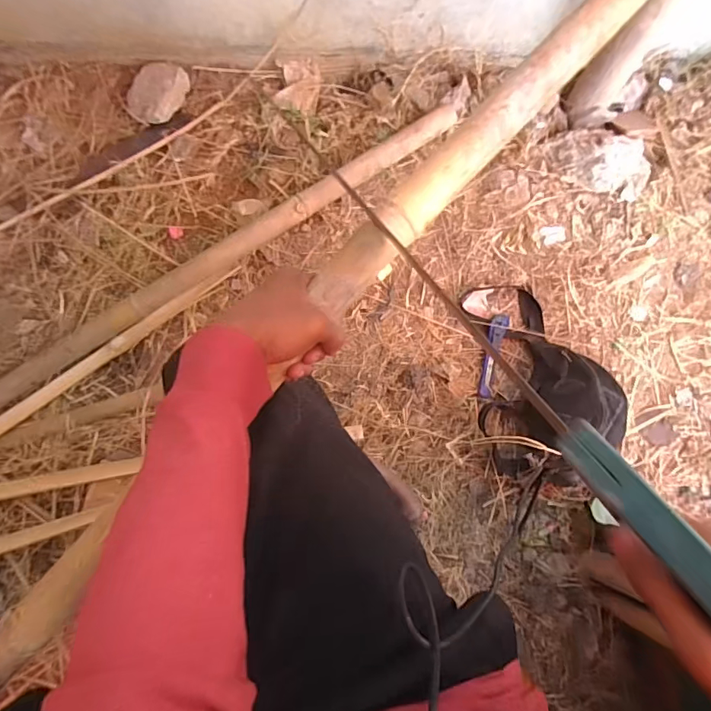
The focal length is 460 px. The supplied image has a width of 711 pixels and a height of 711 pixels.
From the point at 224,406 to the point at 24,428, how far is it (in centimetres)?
61.9

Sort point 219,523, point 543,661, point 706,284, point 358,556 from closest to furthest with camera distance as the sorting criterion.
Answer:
point 219,523 → point 358,556 → point 543,661 → point 706,284

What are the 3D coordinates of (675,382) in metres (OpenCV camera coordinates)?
(0.527, 0.045, 0.753)

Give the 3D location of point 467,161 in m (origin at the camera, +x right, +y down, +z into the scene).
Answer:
(0.088, -0.152, 0.360)

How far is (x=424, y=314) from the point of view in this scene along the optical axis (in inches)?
31.03

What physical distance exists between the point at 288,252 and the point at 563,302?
1.563 ft

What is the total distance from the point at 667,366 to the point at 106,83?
3.606 ft

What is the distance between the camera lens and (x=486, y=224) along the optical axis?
78.6cm

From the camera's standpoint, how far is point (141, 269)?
0.748m

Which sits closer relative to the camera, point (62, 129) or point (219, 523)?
point (219, 523)

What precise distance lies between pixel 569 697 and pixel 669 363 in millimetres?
533

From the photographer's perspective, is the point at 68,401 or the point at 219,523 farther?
the point at 68,401

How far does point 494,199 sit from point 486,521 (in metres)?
0.538

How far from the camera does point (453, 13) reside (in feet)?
2.408

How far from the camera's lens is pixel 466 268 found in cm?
78.8

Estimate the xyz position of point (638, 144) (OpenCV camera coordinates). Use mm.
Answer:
(488, -365, 790)

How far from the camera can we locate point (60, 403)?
2.348ft

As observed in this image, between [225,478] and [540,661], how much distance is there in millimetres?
652

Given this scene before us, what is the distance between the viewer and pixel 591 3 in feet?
1.189

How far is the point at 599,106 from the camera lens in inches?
30.48

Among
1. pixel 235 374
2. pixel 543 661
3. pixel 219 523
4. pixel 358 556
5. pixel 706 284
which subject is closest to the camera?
pixel 219 523

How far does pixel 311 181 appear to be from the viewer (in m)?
0.770
